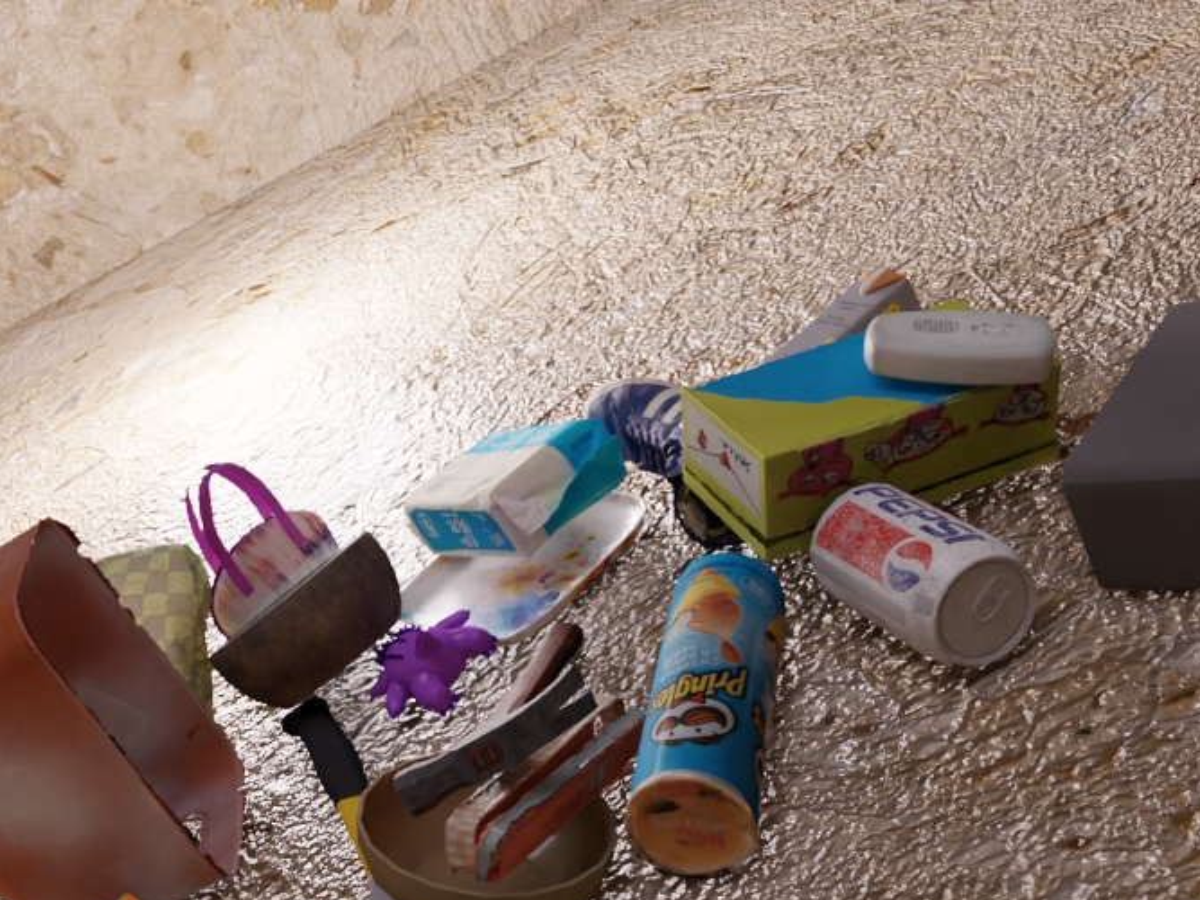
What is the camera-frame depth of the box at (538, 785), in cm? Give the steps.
Edges: (451, 867), (642, 711)
Real span across the line of sight ≈ 14.3 cm
Apparent span = √((642 - 451)² + (867 - 711)²) = 247 px
Focal length ≈ 1650 px
Distance from the camera = focal length × real span / apparent span = 1650 × 14.3 / 247 = 95.5 cm
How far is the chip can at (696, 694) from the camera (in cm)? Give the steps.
Edges: (727, 552), (686, 875)
Real span across the line of sight ≈ 19.4 cm
Apparent span = √((727 - 686)² + (875 - 552)²) = 326 px
Distance from the camera = focal length × real span / apparent span = 1650 × 19.4 / 326 = 98.2 cm
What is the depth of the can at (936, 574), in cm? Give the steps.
Edges: (817, 523), (1028, 631)
Real span across the line of sight ≈ 14.2 cm
Apparent span = √((1028 - 817)² + (631 - 523)²) = 237 px
Distance from the camera = focal length × real span / apparent span = 1650 × 14.2 / 237 = 98.9 cm
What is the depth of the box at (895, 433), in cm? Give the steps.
Edges: (682, 483), (1058, 358)
Real span across the line of sight ≈ 26.1 cm
Apparent span = √((1058 - 682)² + (483 - 358)²) = 396 px
Distance from the camera = focal length × real span / apparent span = 1650 × 26.1 / 396 = 108.8 cm
